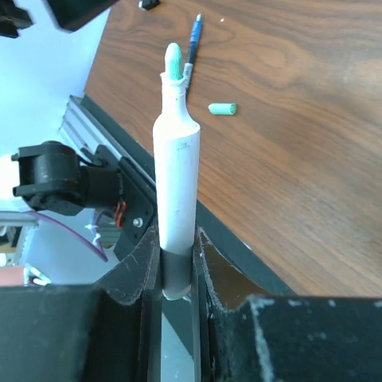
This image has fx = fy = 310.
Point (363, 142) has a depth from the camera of 25.4 cm.
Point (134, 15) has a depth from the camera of 51.7 cm.
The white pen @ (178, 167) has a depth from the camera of 9.3 cm.
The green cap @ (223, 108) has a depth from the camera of 35.2 cm.
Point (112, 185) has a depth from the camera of 45.4 cm.
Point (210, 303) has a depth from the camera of 6.9 cm.
